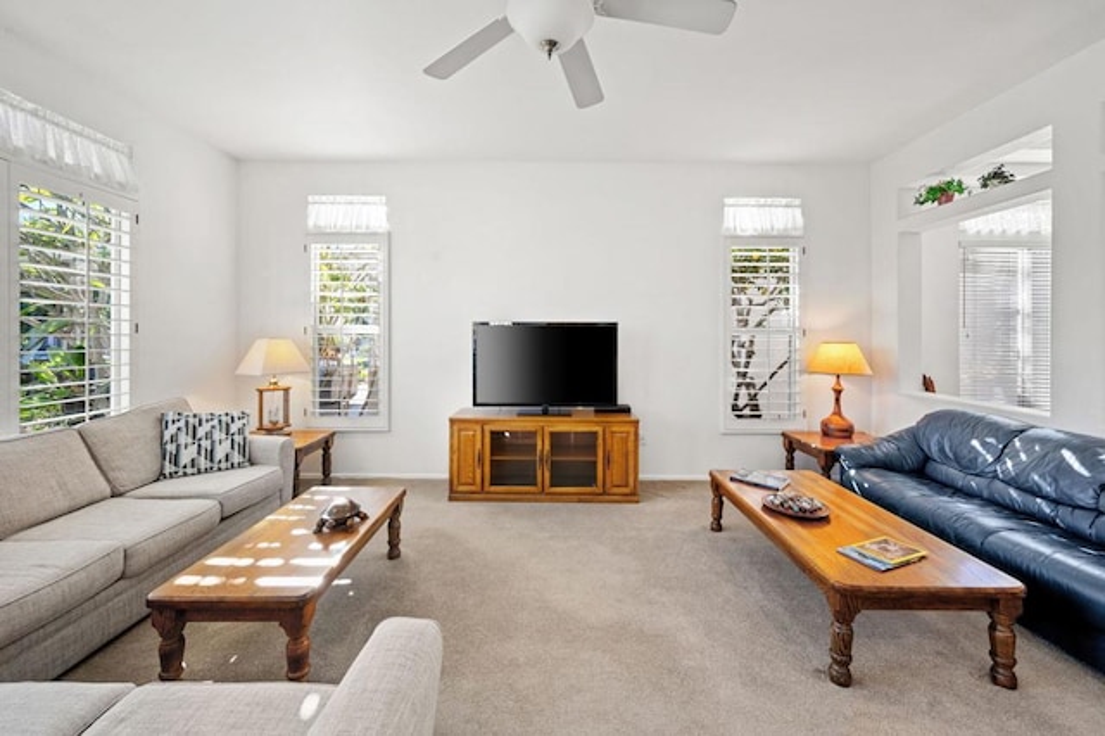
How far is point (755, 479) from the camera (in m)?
3.317
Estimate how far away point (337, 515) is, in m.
2.541
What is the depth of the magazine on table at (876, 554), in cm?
222.9
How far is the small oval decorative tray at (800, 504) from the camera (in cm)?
272.9
